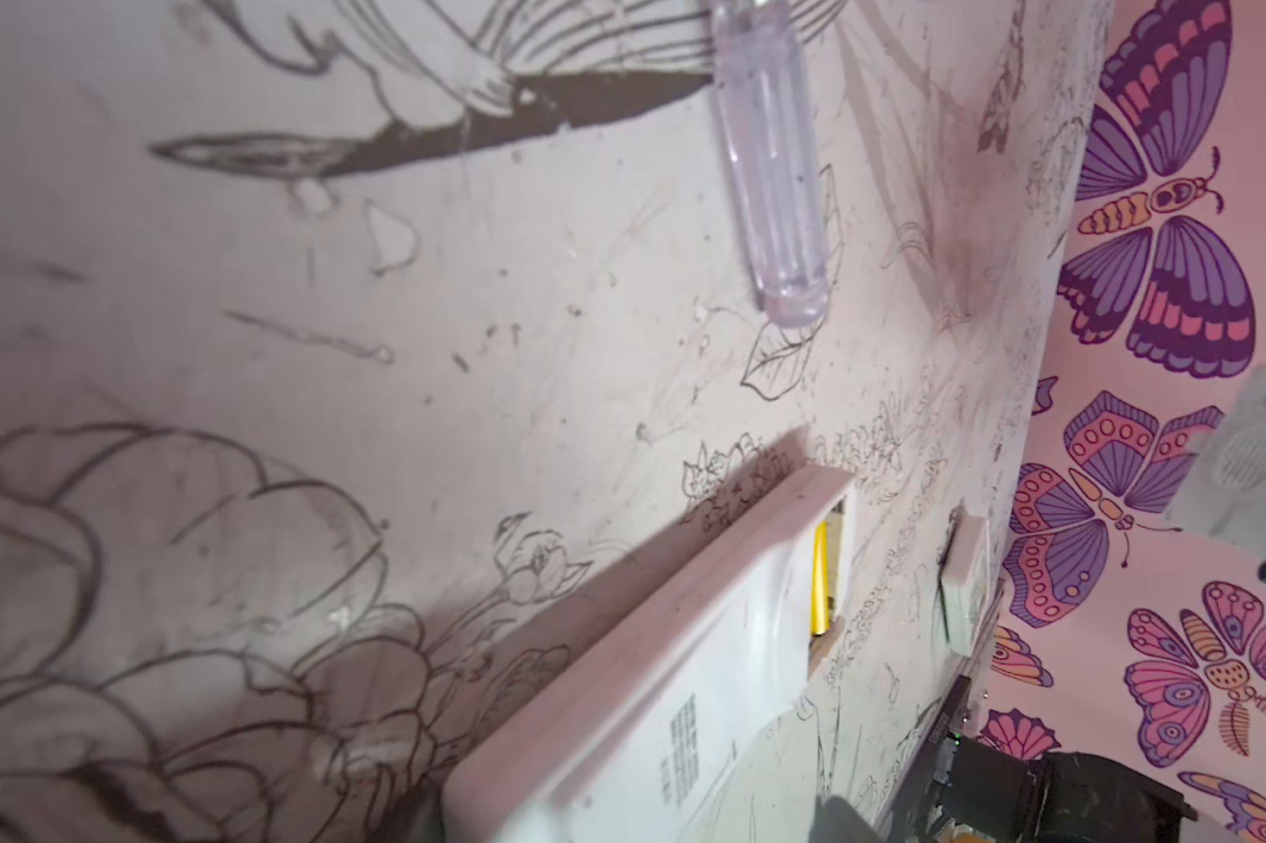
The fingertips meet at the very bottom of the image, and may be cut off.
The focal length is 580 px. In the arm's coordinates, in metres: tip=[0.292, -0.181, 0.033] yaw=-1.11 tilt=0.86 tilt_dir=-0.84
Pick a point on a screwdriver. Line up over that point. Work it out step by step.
Screwdriver: at (773, 172)
Spot straight below the gripper: (582, 809)
Gap right in the image ~ 0.078 m
Gap up in the image ~ 0.107 m
Image right, in the arm's axes = (cos(yaw), sin(yaw)) = (cos(-1.11), sin(-1.11)) = (0.445, -0.896)
Image up, in the arm's axes = (-sin(yaw), cos(yaw)) = (0.896, 0.445)
Move = gap right * image right + gap up * image up = 0.078 * (0.445, -0.896) + 0.107 * (0.896, 0.445) = (0.131, -0.022) m
Target = tip + move = (0.292, -0.181) + (0.131, -0.022) = (0.423, -0.203) m
Distance to move = sqrt(0.131**2 + (-0.022)**2) = 0.133 m
Lined up to begin with (within 0.02 m)? 0.133 >= 0.02, so no
